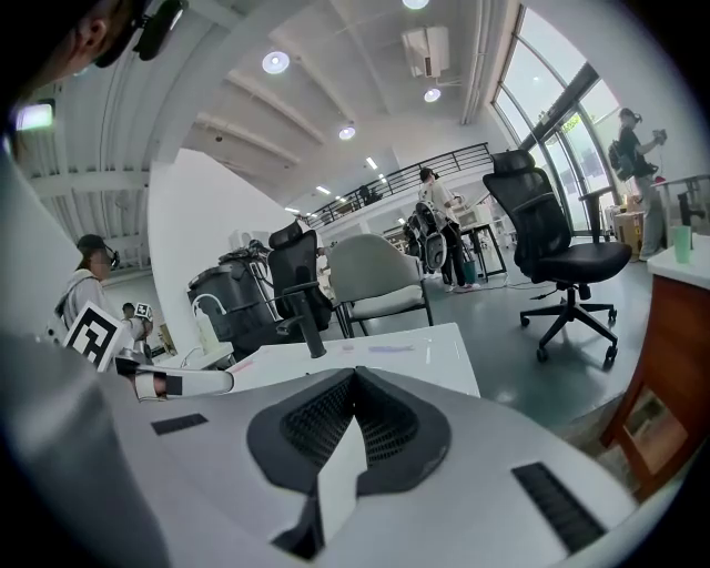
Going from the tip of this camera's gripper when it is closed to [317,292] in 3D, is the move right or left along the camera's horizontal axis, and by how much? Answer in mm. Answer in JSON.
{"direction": "left", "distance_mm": 214}

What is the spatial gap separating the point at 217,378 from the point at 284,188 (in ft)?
23.27

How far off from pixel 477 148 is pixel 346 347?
672.3 cm

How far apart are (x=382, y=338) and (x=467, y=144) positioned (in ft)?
21.90

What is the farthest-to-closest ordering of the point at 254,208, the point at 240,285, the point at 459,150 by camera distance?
the point at 459,150, the point at 254,208, the point at 240,285

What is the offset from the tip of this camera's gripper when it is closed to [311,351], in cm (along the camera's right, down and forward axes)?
(-11.1, 12.1, 31.5)

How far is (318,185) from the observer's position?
5589 mm

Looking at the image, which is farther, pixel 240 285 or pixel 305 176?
pixel 305 176

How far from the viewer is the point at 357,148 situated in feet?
15.16

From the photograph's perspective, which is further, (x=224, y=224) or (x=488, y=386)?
(x=224, y=224)

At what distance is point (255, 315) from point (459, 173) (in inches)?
239.31

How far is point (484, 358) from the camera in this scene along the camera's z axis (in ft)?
2.46

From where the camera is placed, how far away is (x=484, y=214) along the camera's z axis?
5.973 feet

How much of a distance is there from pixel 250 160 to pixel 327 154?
2521mm

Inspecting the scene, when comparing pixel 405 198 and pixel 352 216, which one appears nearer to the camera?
pixel 405 198

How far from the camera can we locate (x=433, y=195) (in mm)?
1775

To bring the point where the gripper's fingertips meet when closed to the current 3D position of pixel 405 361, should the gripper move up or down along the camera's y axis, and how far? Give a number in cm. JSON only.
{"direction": "down", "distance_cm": 8.8}

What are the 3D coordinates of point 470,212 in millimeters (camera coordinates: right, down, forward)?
(1571, -1001, 1928)

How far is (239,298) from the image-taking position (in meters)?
1.14

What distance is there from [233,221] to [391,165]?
5.01 metres

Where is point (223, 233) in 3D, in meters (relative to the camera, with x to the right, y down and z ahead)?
(-2.056, -0.813, 2.162)

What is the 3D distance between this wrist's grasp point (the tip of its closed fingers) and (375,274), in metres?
0.63

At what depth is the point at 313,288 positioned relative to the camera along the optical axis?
2.933 ft

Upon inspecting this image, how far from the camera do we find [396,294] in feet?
3.11

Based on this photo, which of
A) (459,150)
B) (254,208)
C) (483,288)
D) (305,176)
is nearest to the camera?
(483,288)

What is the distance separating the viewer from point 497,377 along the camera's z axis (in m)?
0.59

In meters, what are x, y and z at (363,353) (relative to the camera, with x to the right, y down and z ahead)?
(0.017, 0.155, 0.369)
